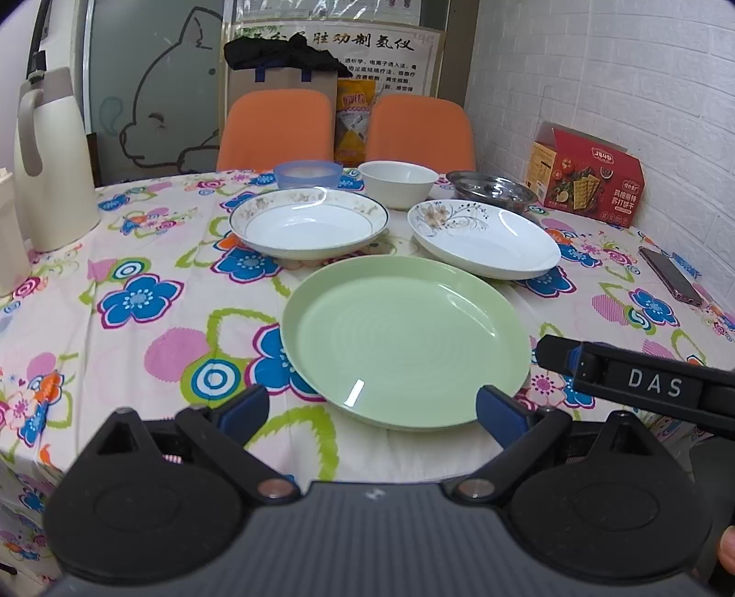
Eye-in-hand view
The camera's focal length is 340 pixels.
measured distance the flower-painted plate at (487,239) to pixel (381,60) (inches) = 49.0
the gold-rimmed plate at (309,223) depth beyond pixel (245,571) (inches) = 14.4
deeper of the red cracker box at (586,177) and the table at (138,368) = red cracker box
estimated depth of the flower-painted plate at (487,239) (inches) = 16.2
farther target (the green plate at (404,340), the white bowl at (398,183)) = white bowl
